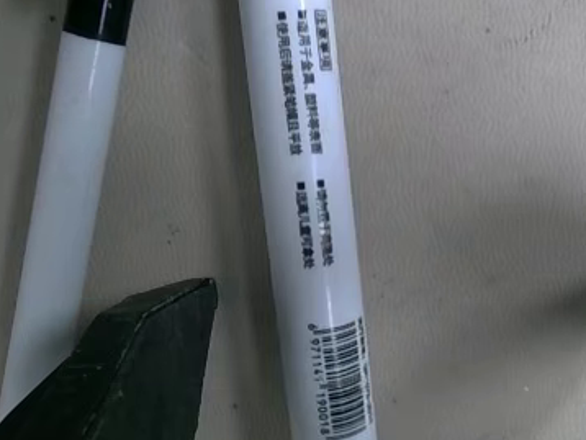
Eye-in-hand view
Give the depth of the black-capped marker seen at (76, 139) relative to the camera. Answer in inches.
3.8 in
Give the depth of the surface at (243, 218) relative to the camera. Answer in inches.
4.3 in
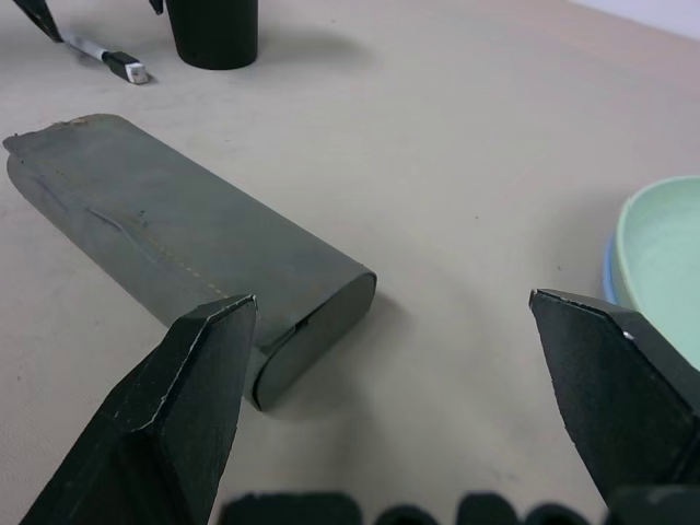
Give the depth of the surface at (307, 305) relative to the camera. Answer in inches.
4.8 in
Give the depth of the light blue plate seen at (606, 273) relative to the camera. Answer in inches.
6.4 in
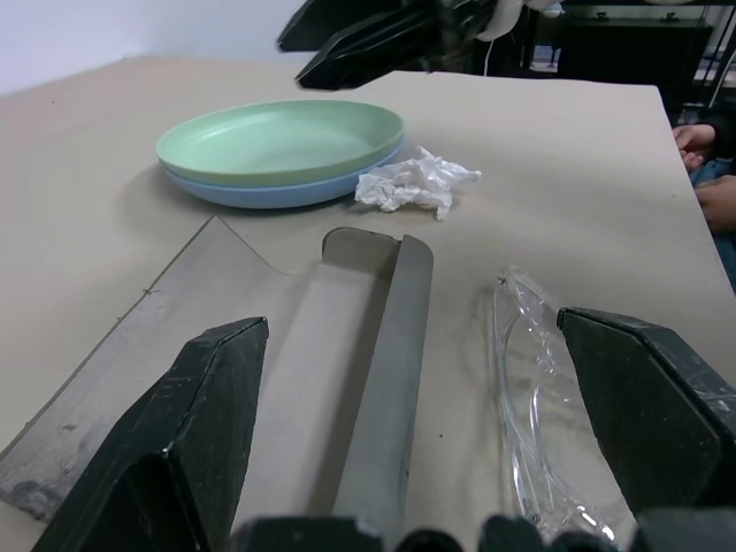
Give the depth of the surface at (370, 277) relative to the camera. Answer in inches.
8.8 in
Give the depth of the light blue plate seen at (270, 193) relative to the camera. Answer in inches.
10.7 in
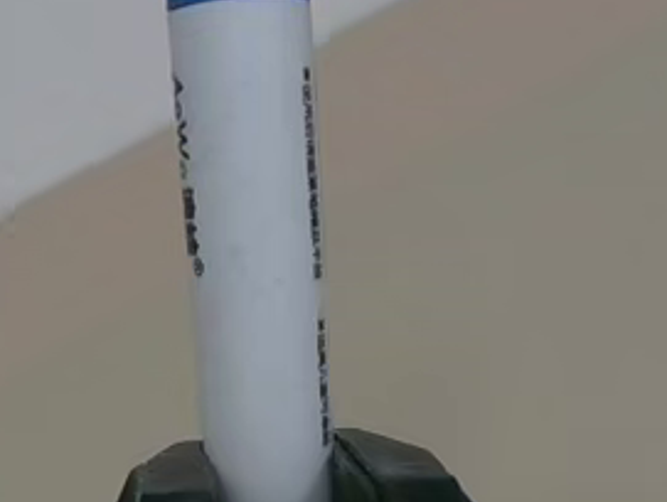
Give the depth of the blue-capped marker seen at (247, 382) relative to the camera. Answer in inches.
3.5 in
Give the depth of the surface at (486, 134) relative to the camera. Answer in inches.
17.6 in
